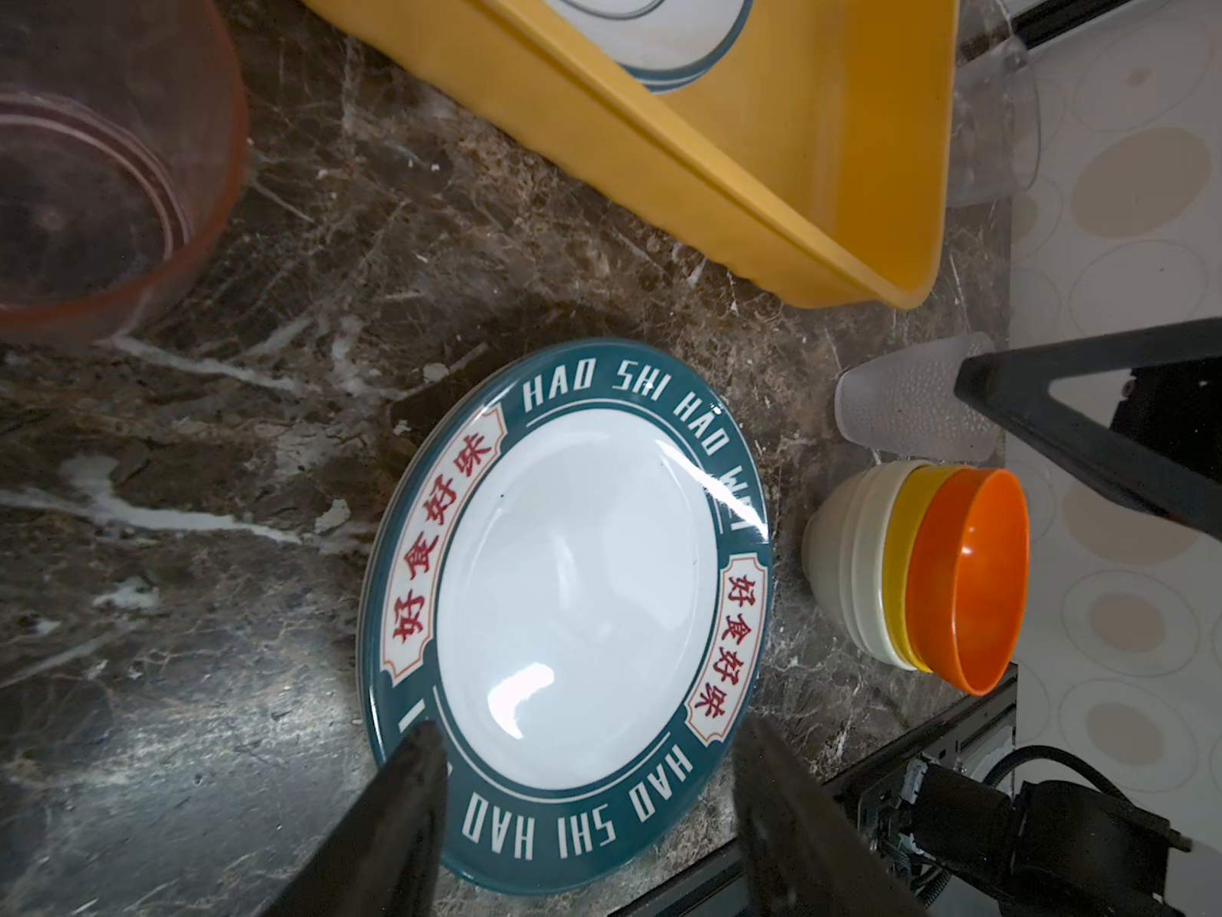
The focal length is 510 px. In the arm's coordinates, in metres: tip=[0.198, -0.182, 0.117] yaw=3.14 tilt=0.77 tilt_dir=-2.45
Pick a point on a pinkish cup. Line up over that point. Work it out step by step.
Pinkish cup: at (20, 183)
Going straight down, the gripper lands at: (415, 630)
Gap right in the image ~ -0.090 m
Gap up in the image ~ 0.116 m
Image right, in the arm's axes = (cos(yaw), sin(yaw)) = (cos(3.14), sin(3.14)) = (-1.000, 0.002)
Image up, in the arm's axes = (-sin(yaw), cos(yaw)) = (-0.002, -1.000)
Move = gap right * image right + gap up * image up = -0.090 * (-1.000, 0.002) + 0.116 * (-0.002, -1.000) = (0.090, -0.116) m
Goal = tip + move = (0.198, -0.182) + (0.090, -0.116) = (0.288, -0.298) m
Distance to move = sqrt(0.090**2 + (-0.116)**2) = 0.147 m
Already lined up (within 0.02 m)? 0.147 >= 0.02, so no
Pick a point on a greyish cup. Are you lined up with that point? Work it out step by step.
Greyish cup: at (910, 413)
Going straight down, the gripper lands at: (415, 630)
Gap right in the image ~ 0.294 m
Gap up in the image ~ 0.076 m
Image right, in the arm's axes = (cos(yaw), sin(yaw)) = (cos(3.14), sin(3.14)) = (-1.000, 0.002)
Image up, in the arm's axes = (-sin(yaw), cos(yaw)) = (-0.002, -1.000)
Move = gap right * image right + gap up * image up = 0.294 * (-1.000, 0.002) + 0.076 * (-0.002, -1.000) = (-0.294, -0.075) m
Goal = tip + move = (0.198, -0.182) + (-0.294, -0.075) = (-0.096, -0.257) m
Distance to move = sqrt((-0.294)**2 + (-0.075)**2) = 0.303 m
Lined up (within 0.02 m)? 0.303 >= 0.02, so no
